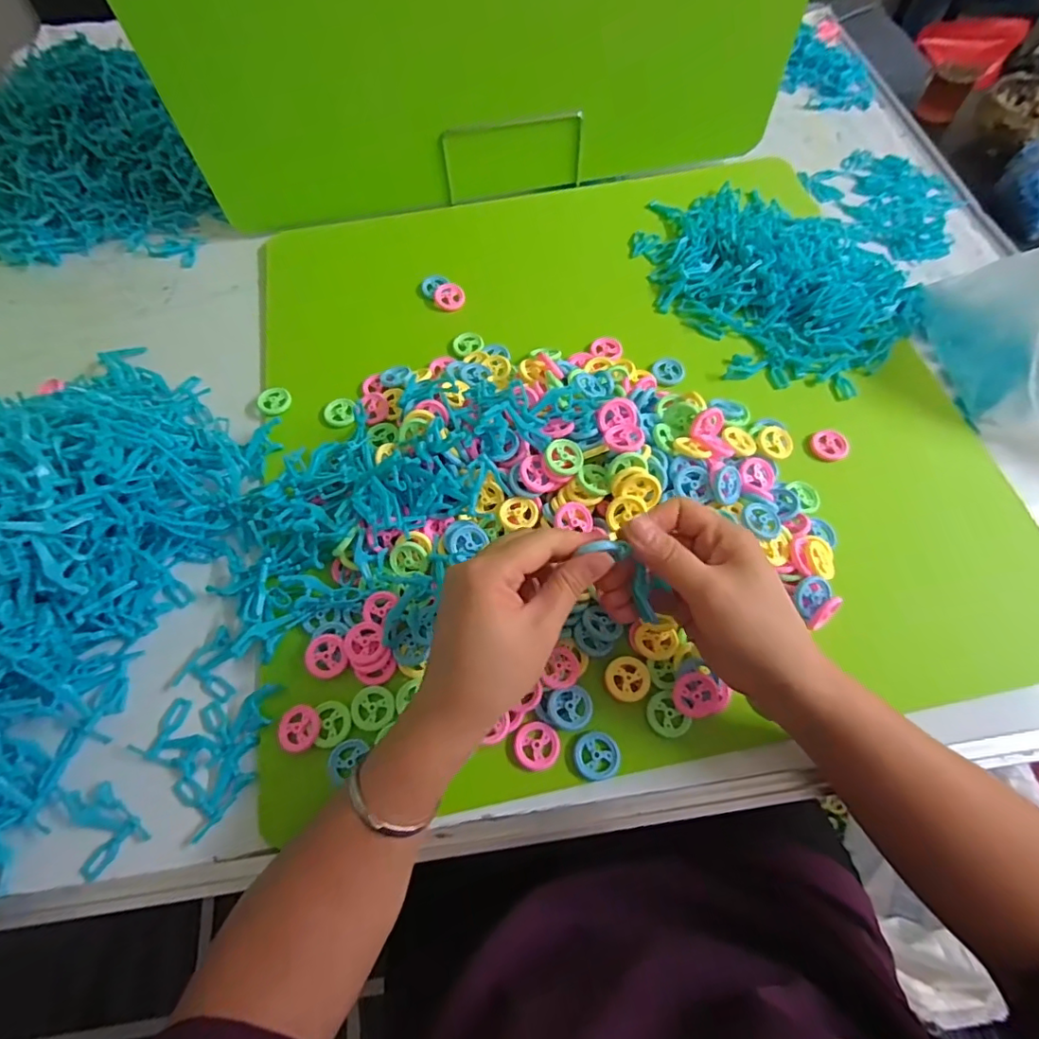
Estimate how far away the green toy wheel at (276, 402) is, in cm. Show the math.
Endpoints: (255, 402), (292, 402)
Physical size: about 3.4 cm
Apparent size = 292 - 255 = 37 px
Focal length: about 550 px
Depth = focal length * physical size / apparent size = 550 * 3.4 / 37 = 50.5 cm
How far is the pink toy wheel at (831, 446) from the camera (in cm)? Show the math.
Endpoints: (808, 445), (850, 445)
Physical size: about 3.6 cm
Apparent size = 850 - 808 = 42 px
Depth = focal length * physical size / apparent size = 550 * 3.6 / 42 = 47.1 cm
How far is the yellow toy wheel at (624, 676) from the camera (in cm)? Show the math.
Endpoints: (603, 679), (651, 679)
Physical size: about 3.4 cm
Apparent size = 651 - 603 = 48 px
Depth = focal length * physical size / apparent size = 550 * 3.4 / 48 = 39.0 cm
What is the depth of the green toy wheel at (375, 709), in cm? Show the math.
Endpoints: (375, 686), (375, 733)
Physical size: about 3.3 cm
Apparent size = 733 - 686 = 47 px
Depth = focal length * physical size / apparent size = 550 * 3.3 / 47 = 38.6 cm
